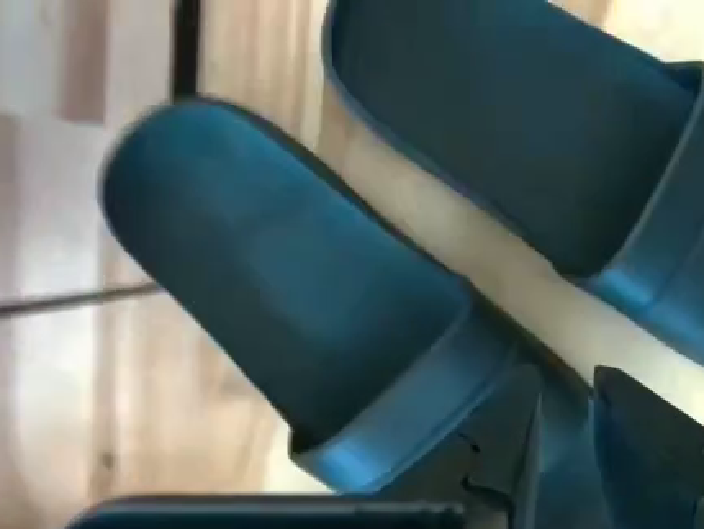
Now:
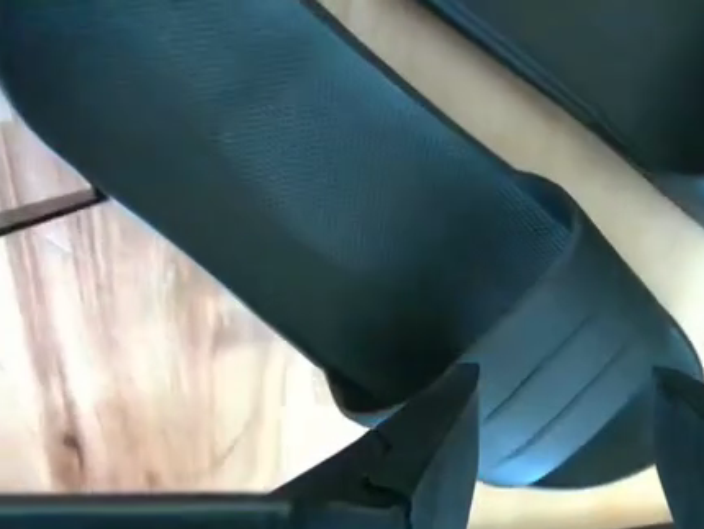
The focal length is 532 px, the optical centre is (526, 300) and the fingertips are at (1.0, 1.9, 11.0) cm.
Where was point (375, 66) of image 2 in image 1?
[346, 197]
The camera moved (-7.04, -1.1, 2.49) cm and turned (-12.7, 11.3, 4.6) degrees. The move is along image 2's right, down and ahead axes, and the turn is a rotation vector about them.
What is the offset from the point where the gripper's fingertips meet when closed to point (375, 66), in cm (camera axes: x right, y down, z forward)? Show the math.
In image 1: (346, 197)
Lens distortion: small
With the camera's turn undone = (346, 197) rotated by (12.7, -11.3, -4.6) degrees = (185, 72)
Shift in x = 185 - 375 = -190 px
Pixels from centre = 185 - 526 = -341 px
Depth = (focal length * move right - pixels from centre * move ahead) / shift = (532 * (-7.04) - (-341) * 2.49) / (-190) = (-3745.28 - (-849.09)) / (-190) = -2896.19 / (-190) = 15.2 cm
Right of the camera = (x - centre x) * depth / focal length = (375 - 526) * 15.2 / 532 = -4.3 cm
Down from the camera = (y - centre y) * depth / focal length = (66 - 300) * 15.2 / 532 = -6.7 cm
Offset = (right, down, depth) - fingertips = (-4.3, -6.7, 15.2) - (1.0, 1.9, 11.0) = (-5.3, -8.6, 4.2) cm
Between the fingers? no
